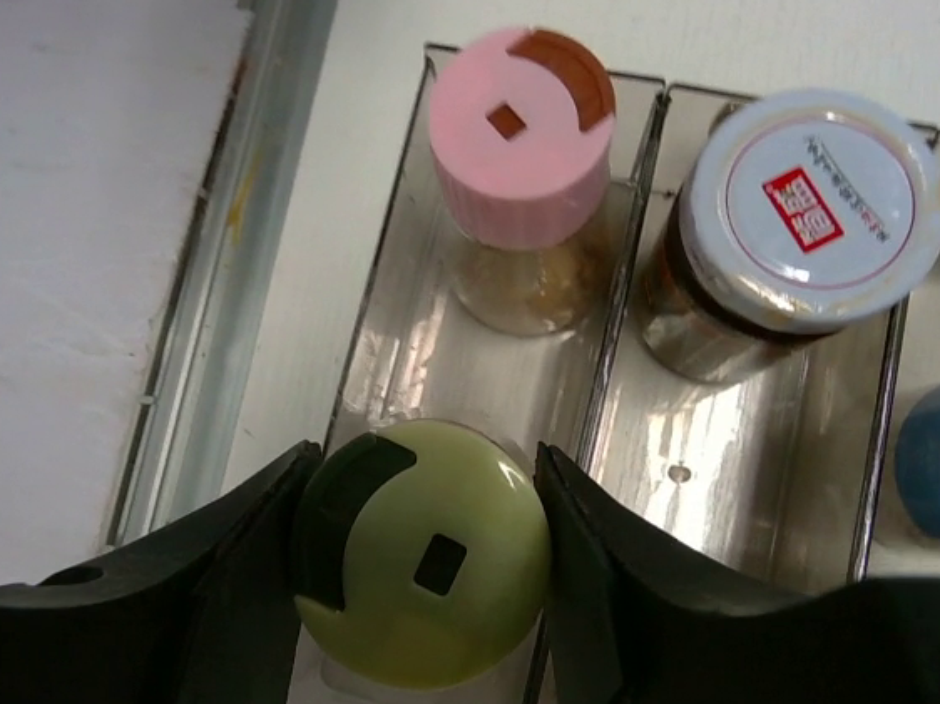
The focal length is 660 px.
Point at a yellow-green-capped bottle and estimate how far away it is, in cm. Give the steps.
Position in the image: (425, 554)
Edge pixels: (421, 420), (421, 688)
Span in the image = 688 - 420 = 268 px
True span ≈ 4.6 cm
Depth = focal length × true span / span in the image = 660 × 4.6 / 268 = 11.3 cm
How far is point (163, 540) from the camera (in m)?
0.090
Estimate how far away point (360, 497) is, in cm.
11.4
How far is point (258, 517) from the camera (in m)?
0.102
